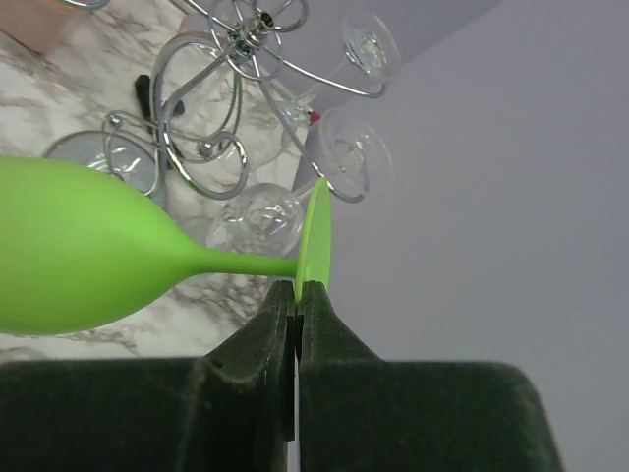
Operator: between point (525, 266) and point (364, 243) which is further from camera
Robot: Farther: point (364, 243)
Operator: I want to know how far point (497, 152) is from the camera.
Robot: Its depth is about 43.6 cm.
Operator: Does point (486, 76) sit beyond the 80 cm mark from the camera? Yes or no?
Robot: no
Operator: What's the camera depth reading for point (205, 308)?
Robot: Maybe 53.0 cm.
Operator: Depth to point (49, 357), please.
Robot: Estimated at 39.8 cm.
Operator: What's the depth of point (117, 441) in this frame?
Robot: I'd say 3.0 cm.
